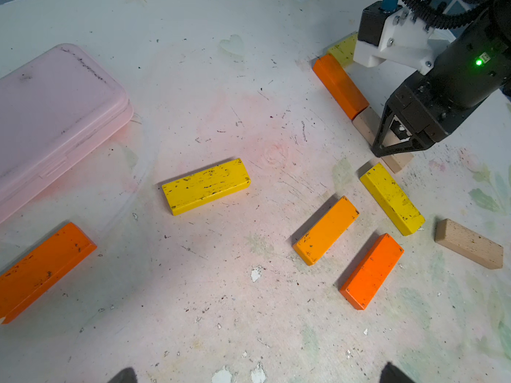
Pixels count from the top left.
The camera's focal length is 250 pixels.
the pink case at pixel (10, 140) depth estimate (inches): 8.4
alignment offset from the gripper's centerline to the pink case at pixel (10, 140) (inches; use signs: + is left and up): (+8.5, +2.2)
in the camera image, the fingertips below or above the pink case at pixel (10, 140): below
